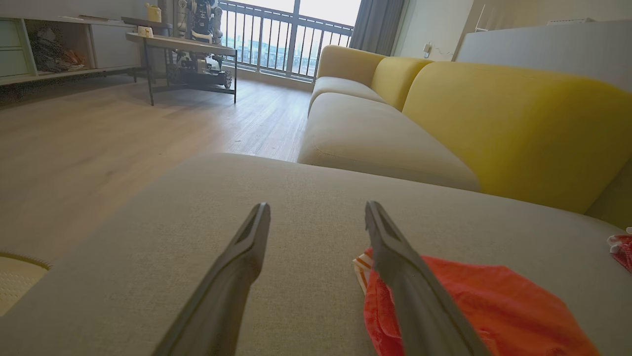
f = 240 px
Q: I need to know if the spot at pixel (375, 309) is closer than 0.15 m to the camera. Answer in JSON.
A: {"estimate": false}
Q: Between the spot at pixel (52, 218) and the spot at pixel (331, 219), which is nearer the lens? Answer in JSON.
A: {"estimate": "spot at pixel (331, 219)"}
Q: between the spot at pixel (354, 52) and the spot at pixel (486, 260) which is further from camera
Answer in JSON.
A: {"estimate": "spot at pixel (354, 52)"}
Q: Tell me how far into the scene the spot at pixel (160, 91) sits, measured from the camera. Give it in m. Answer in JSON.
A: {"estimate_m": 2.059}
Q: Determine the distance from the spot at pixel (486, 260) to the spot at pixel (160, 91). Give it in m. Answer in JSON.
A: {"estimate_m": 2.538}
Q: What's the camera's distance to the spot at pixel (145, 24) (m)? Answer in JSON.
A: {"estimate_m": 2.260}
